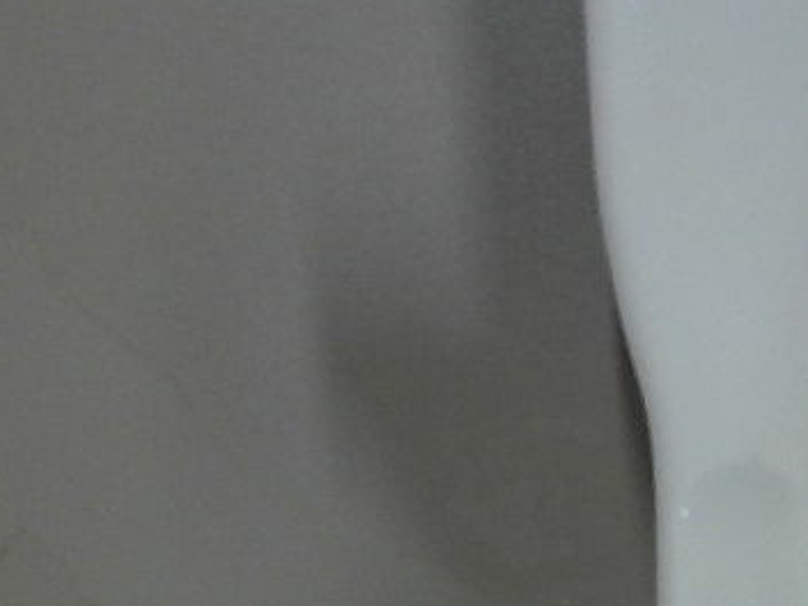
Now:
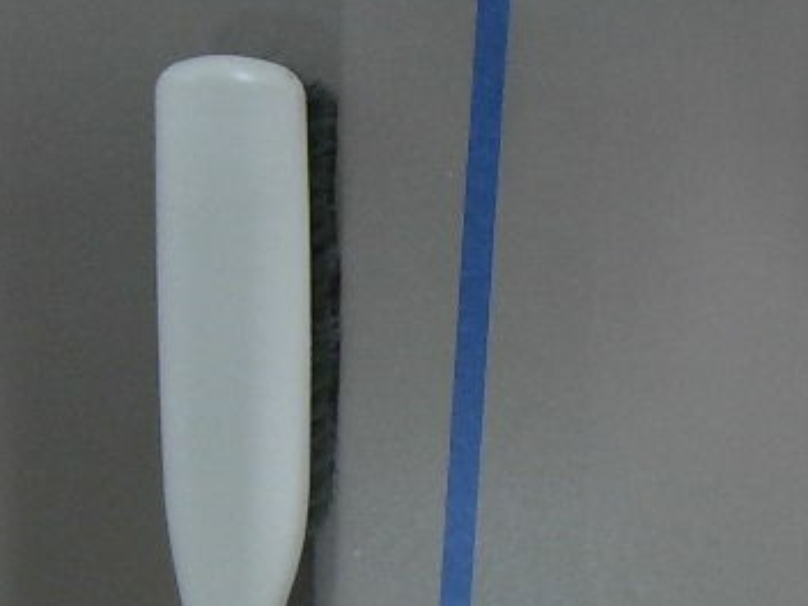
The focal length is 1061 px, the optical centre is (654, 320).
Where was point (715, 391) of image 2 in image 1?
out of view
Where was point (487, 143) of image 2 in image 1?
out of view
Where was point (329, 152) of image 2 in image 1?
out of view
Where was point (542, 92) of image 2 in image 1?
out of view
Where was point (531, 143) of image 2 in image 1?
out of view
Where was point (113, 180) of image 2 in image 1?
out of view
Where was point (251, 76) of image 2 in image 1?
out of view
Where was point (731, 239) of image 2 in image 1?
out of view
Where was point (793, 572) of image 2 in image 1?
out of view
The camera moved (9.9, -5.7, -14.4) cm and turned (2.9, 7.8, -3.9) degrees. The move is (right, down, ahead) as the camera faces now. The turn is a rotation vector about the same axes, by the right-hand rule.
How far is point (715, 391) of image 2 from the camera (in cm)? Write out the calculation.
Same point in image 1: out of view, so can't triangulate
Estimated depth: about 34.5 cm
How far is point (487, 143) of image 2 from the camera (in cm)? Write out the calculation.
Same point in image 1: out of view, so can't triangulate
Estimated depth: about 33.1 cm
